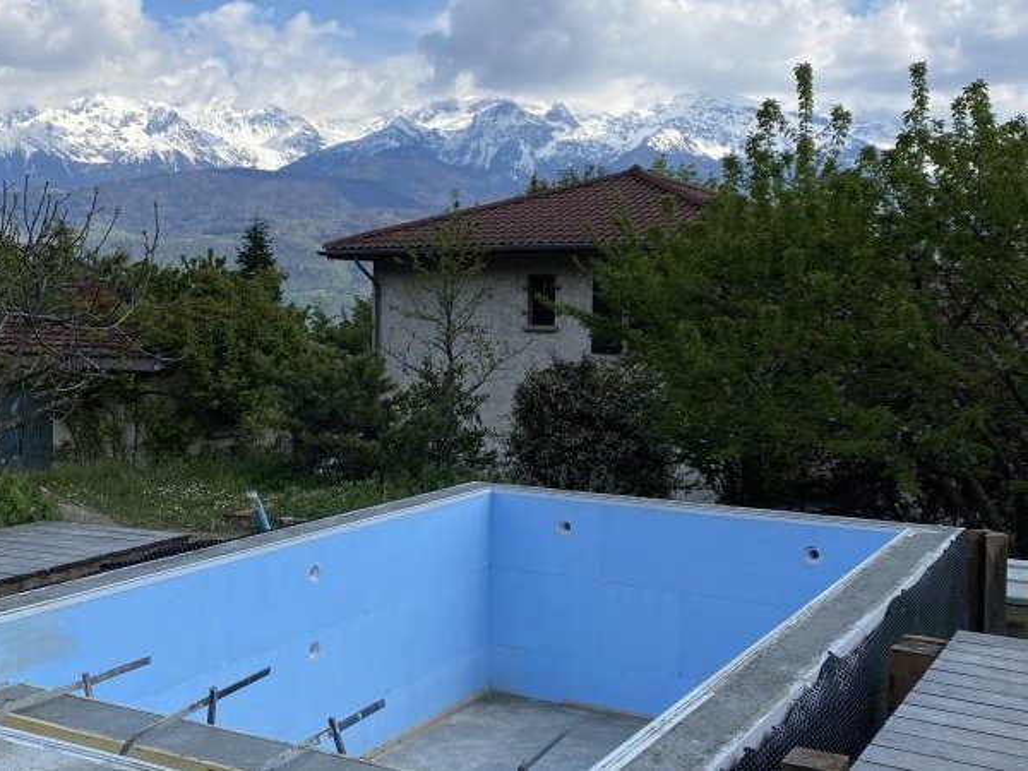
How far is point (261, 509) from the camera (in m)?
8.168
